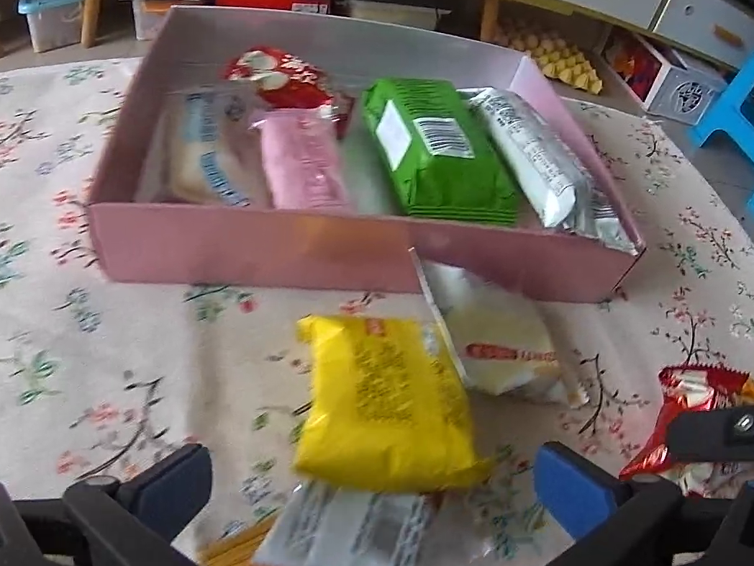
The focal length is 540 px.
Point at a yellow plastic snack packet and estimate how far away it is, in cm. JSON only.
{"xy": [391, 425], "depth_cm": 15.9}
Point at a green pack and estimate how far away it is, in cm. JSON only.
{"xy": [447, 171], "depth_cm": 23.5}
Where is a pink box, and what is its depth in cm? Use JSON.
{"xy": [143, 243], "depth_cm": 19.4}
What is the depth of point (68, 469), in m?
0.162
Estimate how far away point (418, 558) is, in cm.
14.5
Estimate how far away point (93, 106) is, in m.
0.275
